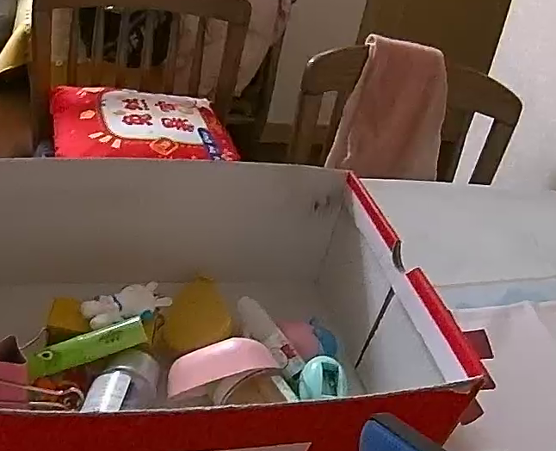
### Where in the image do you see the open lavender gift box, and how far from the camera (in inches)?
I can't answer that: there isn't an open lavender gift box in the photo.

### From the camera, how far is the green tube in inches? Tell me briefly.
Somewhere near 14.3 in.

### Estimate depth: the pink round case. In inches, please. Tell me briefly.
About 14.4 in.

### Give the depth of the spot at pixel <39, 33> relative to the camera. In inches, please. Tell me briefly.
Looks like 46.1 in.

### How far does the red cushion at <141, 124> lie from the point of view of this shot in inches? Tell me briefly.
Looks like 44.1 in.

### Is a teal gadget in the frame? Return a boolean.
True

